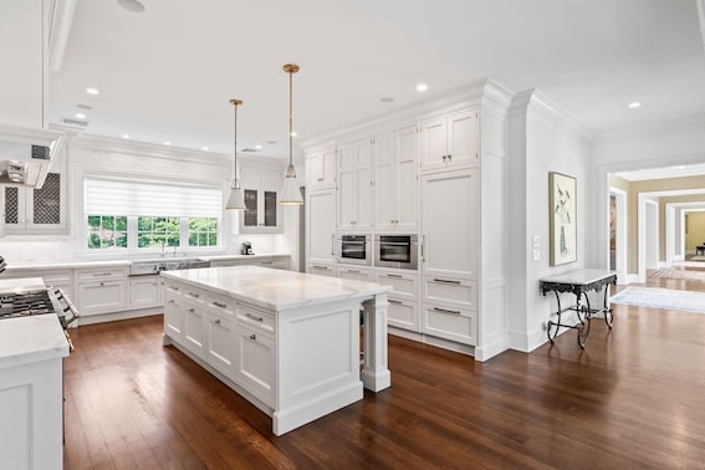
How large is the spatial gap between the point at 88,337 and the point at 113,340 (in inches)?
15.1

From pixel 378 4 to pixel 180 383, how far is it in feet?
10.6

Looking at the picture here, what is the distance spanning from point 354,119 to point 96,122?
332 centimetres

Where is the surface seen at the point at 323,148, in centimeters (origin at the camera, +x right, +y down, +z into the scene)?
(-41, -126, 558)

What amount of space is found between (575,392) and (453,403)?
1033 mm

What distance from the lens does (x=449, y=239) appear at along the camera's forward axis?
4.07m

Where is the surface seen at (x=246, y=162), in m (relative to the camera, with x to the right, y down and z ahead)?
(-1.95, -1.35, 7.12)

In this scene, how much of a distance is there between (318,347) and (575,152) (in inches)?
176

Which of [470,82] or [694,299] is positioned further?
[694,299]

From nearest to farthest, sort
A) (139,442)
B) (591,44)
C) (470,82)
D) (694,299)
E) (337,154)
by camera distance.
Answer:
(139,442), (591,44), (470,82), (337,154), (694,299)

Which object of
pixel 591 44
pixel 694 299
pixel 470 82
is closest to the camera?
pixel 591 44

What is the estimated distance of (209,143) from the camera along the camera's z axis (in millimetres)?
6100

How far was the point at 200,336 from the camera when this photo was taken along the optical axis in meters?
3.49

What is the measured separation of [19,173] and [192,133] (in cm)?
324

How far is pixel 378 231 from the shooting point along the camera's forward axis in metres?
4.78

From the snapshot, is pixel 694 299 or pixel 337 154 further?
pixel 694 299

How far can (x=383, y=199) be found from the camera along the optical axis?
4714 mm

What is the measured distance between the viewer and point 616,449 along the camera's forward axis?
228cm

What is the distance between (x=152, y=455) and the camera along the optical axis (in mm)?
2245

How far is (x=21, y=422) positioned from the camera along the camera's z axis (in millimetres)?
1277

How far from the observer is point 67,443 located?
7.83ft

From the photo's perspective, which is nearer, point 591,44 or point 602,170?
point 591,44

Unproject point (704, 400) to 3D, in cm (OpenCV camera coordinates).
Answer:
(263, 124, 289)
